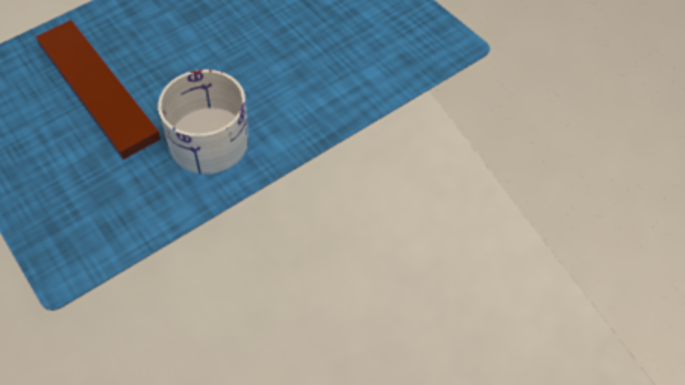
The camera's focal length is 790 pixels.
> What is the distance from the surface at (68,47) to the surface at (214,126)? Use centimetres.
13.0 cm.
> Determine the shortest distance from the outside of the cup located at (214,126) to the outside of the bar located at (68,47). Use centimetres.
0.6 cm.
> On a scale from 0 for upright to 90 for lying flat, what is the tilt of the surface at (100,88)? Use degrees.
90°.
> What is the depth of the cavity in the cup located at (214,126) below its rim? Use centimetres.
3.5 cm.
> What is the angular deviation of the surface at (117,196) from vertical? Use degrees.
90°.
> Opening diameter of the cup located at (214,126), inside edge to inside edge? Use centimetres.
5.1 cm.
